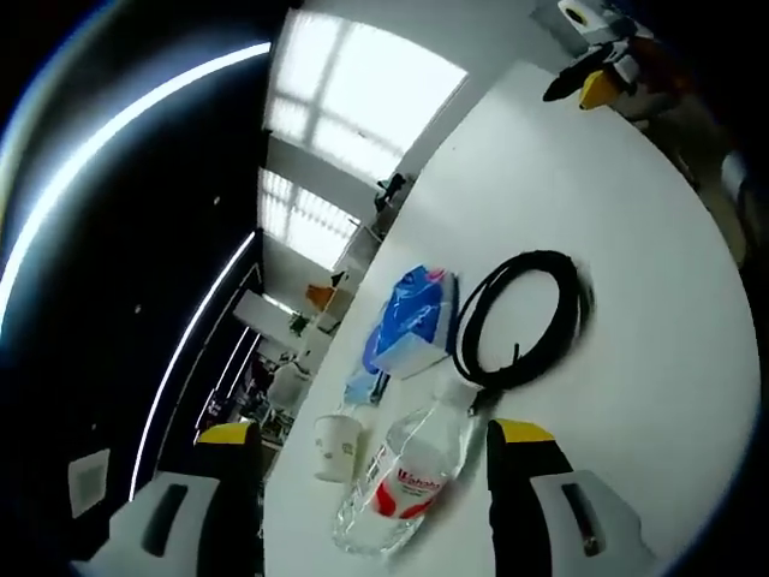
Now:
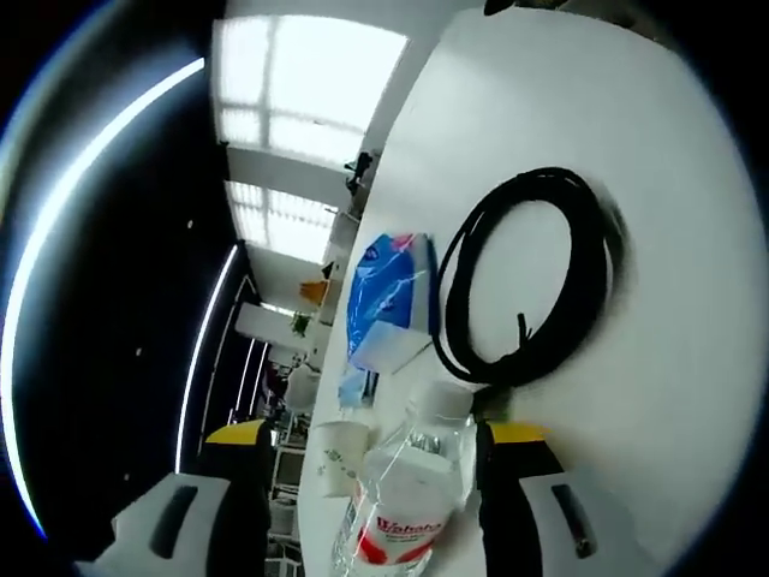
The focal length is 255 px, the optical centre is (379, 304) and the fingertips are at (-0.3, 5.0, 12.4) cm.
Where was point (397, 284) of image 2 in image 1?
[427, 308]
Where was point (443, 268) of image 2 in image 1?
[467, 305]
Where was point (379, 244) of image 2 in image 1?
[415, 273]
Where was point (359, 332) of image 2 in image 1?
[387, 339]
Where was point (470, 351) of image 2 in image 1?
[477, 364]
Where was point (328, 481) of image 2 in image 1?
[329, 467]
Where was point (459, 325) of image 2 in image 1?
[472, 345]
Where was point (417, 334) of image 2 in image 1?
[435, 349]
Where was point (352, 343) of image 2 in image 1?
[378, 347]
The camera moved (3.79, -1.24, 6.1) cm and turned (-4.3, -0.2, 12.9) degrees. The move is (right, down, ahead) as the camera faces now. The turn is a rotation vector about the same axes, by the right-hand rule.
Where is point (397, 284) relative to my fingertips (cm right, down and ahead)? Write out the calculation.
Same point in image 1: (427, 308)
Lens distortion: small
Corrected for the turn = (427, 308) rotated by (4.3, 0.2, -12.9) degrees = (426, 278)
Disparity in x = 426 − 397 = 29 px
Pixels from centre = 426 − 379 = 47 px
Depth = (focal length × move right − pixels from centre × move ahead) / disparity = (255 × 3.79 − 47 × 6.1) / 29 = (966.45 − 286.7) / 29 = 679.75 / 29 = 23.4 cm
Right of the camera = (x − centre x) × depth / focal length = (397 − 379) × 23.4 / 255 = 1.7 cm
Down from the camera = (y − centre y) × depth / focal length = (284 − 304) × 23.4 / 255 = -1.8 cm
From the fingertips = (right, down, depth) − fingertips = (1.7, -1.8, 23.4) − (-0.3, 5.0, 12.4) = (2.0, -6.8, 11.0) cm
Would closing now pinch that exact spot? no
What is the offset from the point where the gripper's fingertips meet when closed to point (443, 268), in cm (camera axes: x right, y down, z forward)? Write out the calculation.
Same point in image 1: (467, 305)
Lens distortion: too large to triangulate
Depth by eye ≈ 19.9 cm
Right of the camera ≈ 5.2 cm
Down from the camera ≈ -2.9 cm
From the fingertips = (right, down, depth) − fingertips = (5.2, -2.9, 19.9) − (-0.3, 5.0, 12.4) = (5.5, -7.9, 7.5) cm
Would closing now pinch that exact spot? no
